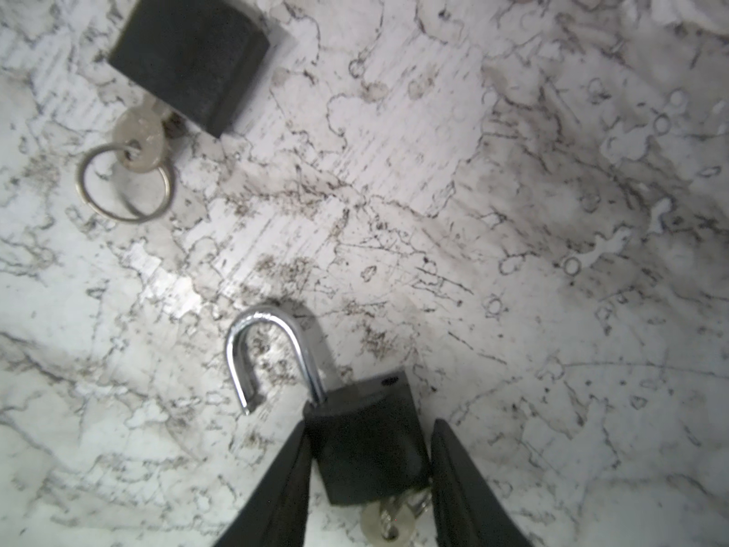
Camera distance of the spot at column 124, row 421 (centimetres)? No need to be exact. Digits only.

10

Please report the distance between the lens and the black padlock at pixel column 365, row 453. In centimetres, please. No need to be exact. Digits only.

9

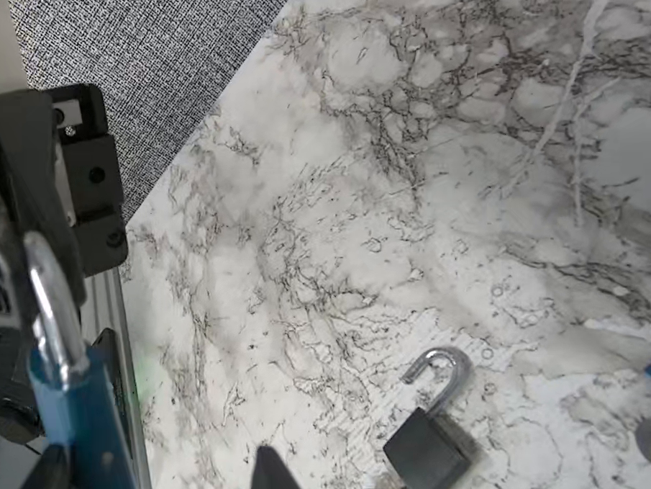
Camera distance of the open silver shackle at pixel column 461, row 367 (centimetres)? No need to be exact. Digits only.

28

Please report the distance between the lens and the spot at column 7, row 385. In centimetres, please. No need to be exact. Digits only.

36

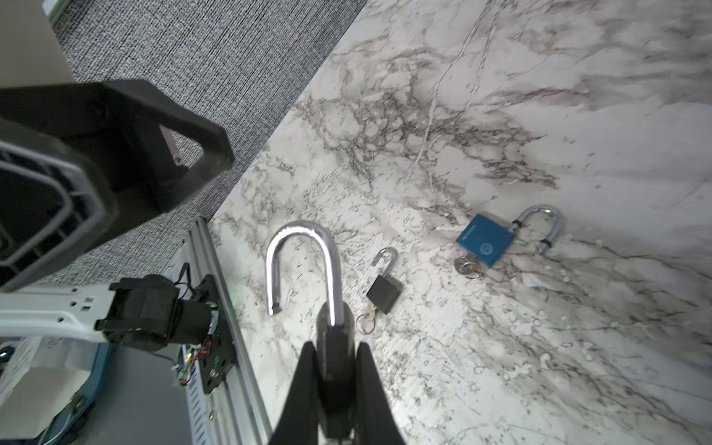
Camera distance of the padlock at pixel column 334, row 360 (centimetres)? No need to be exact. Digits only.

7

Please report the distance between the lens and the spot at column 456, row 220. In centimetres, please. No need to be exact. Digits only.

28

